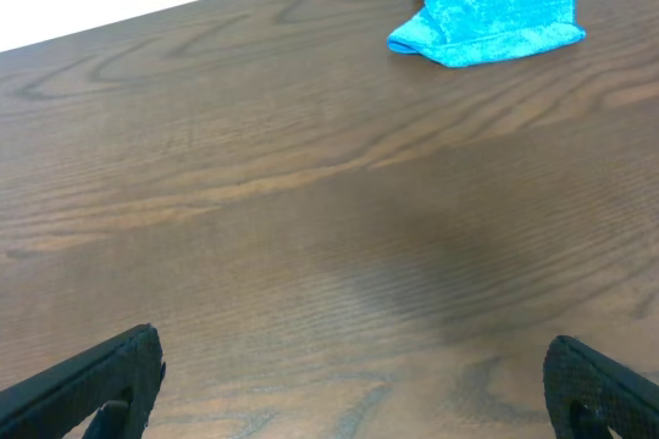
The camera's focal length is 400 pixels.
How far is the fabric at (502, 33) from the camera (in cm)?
39.6
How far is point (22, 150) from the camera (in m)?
0.435
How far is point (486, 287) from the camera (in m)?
0.295
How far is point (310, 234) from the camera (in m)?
0.336
